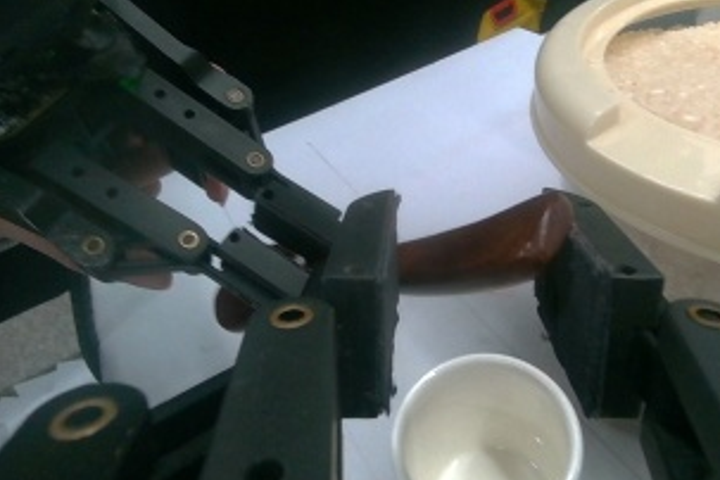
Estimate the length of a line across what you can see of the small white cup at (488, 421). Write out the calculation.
Real size ≈ 6.1 cm
Edge pixels: (395, 421), (578, 421)
Apparent size = 578 - 395 = 183 px
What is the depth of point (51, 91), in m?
0.14
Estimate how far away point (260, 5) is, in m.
1.15
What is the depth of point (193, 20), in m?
1.09
